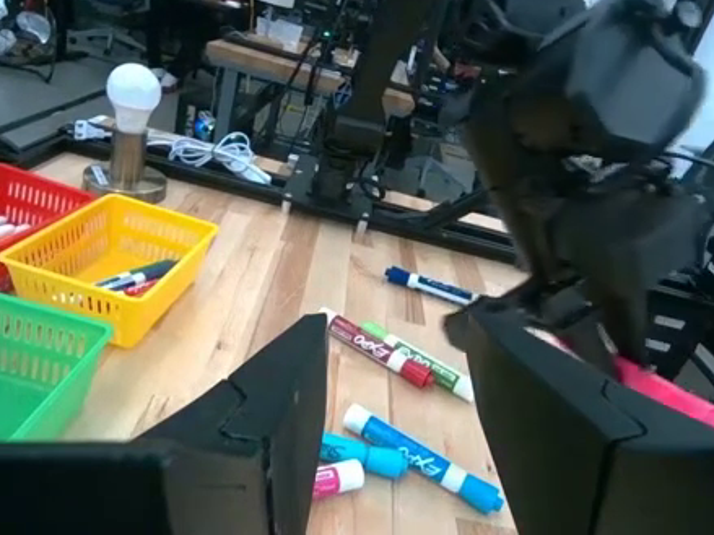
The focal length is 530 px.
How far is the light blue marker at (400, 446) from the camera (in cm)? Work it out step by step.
Real span: about 12.1 cm
Edge pixels: (345, 413), (500, 506)
Apparent span = sqrt((500 - 345)^2 + (506 - 413)^2) = 181 px
Distance = focal length * real span / apparent span = 530 * 12.1 / 181 = 35.4 cm
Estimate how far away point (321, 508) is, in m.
0.327
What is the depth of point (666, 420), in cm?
6.3
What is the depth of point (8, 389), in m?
0.340
